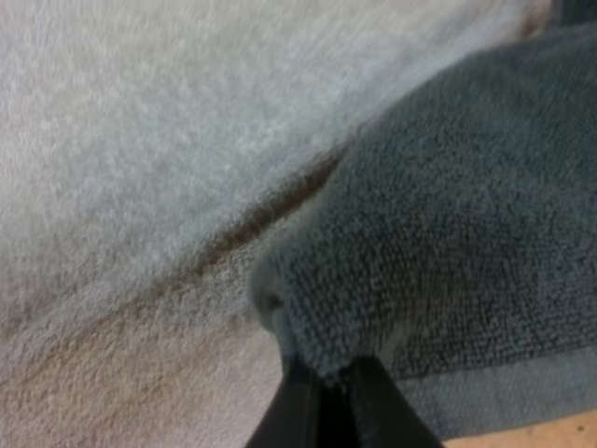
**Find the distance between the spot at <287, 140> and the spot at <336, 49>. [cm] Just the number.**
6.7

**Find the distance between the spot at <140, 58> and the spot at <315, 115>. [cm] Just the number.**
11.3

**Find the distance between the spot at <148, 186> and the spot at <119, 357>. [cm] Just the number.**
10.5

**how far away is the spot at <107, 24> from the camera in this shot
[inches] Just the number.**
13.8

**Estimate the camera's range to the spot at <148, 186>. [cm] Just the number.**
34.9

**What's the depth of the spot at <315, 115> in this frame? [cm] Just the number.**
36.2

